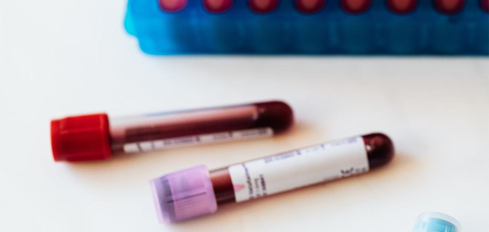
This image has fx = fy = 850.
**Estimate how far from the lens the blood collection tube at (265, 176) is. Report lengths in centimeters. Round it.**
Approximately 28 cm.

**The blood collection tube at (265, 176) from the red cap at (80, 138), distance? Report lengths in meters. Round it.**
I get 0.06 m.

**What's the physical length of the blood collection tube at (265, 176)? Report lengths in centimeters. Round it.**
I'd say 8 cm.

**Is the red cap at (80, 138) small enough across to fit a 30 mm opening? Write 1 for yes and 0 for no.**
1

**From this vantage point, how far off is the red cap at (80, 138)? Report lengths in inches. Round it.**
It's 11 in away.

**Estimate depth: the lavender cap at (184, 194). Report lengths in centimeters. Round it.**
It's 27 cm away.

